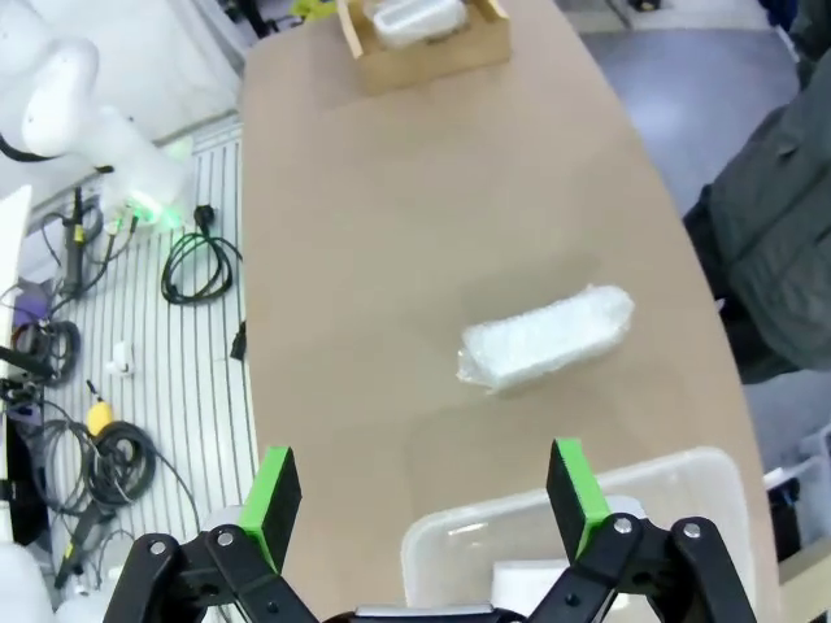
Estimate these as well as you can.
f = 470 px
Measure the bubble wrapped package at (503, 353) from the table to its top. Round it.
3 in
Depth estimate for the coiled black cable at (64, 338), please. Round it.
31 in
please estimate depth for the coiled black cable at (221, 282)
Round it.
31 in
